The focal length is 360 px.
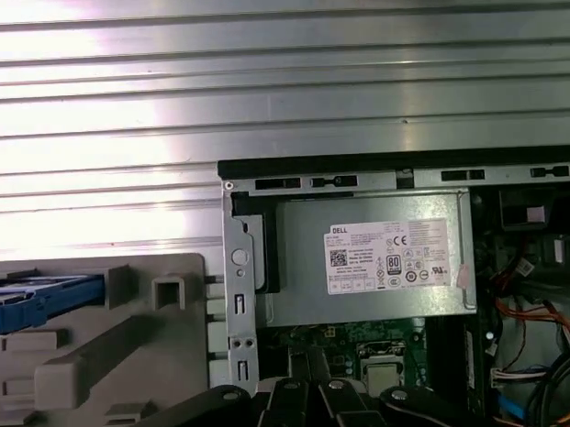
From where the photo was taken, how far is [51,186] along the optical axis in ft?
1.24

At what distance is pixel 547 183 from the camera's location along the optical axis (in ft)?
0.73

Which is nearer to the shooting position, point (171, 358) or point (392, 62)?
point (171, 358)

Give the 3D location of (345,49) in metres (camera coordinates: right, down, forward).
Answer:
(0.065, -0.178, 0.392)

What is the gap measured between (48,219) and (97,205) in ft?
0.18

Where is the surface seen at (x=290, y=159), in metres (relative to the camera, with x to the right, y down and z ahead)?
(0.003, -0.032, 0.214)

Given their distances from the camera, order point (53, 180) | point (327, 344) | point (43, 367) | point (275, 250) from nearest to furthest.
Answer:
point (275, 250)
point (43, 367)
point (327, 344)
point (53, 180)

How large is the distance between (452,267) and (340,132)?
208mm

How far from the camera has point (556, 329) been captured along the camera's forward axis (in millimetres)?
342

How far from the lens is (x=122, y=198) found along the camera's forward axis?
14.95 inches

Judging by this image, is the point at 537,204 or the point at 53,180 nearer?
the point at 537,204

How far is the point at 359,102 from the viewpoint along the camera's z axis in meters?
0.39

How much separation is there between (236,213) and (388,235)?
9.4 centimetres

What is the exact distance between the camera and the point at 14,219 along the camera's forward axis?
0.38m

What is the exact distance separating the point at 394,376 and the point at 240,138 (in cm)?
28.6

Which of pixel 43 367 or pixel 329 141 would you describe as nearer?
pixel 43 367

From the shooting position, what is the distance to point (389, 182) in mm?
216

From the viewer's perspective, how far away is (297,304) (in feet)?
0.72

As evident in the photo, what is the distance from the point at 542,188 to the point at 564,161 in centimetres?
2.0

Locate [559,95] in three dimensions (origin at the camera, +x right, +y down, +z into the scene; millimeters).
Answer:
(302, -130, 396)

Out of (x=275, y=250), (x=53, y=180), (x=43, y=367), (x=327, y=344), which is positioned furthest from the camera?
(x=53, y=180)

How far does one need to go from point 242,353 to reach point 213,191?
21.2cm

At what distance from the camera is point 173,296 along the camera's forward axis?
0.36 metres
